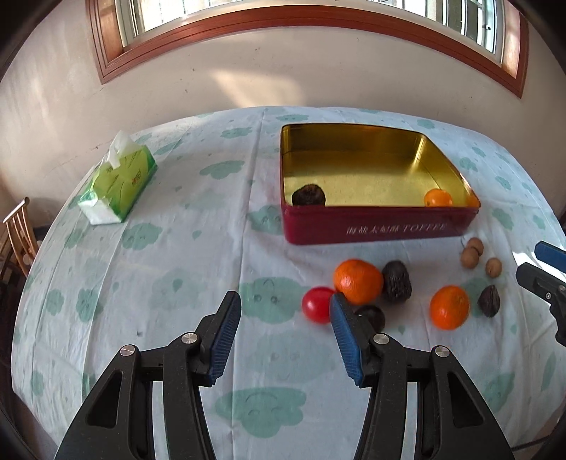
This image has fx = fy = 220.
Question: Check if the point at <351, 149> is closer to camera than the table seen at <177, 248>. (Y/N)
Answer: N.

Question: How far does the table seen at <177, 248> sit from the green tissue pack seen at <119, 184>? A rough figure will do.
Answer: The distance is about 151 mm.

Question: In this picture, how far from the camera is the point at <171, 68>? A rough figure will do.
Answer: Somewhere near 433 mm.

